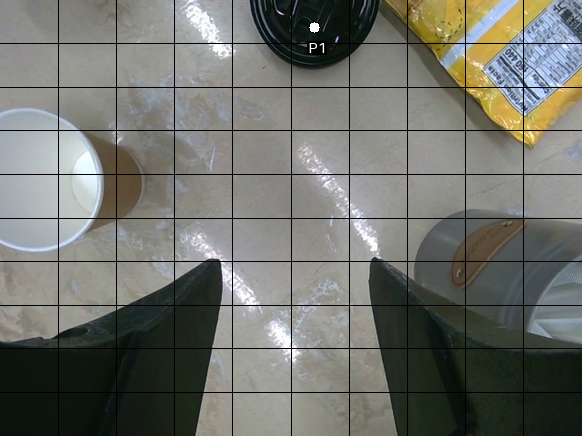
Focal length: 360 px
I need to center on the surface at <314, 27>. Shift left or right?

Right.

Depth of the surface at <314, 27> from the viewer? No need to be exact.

About 11 inches.

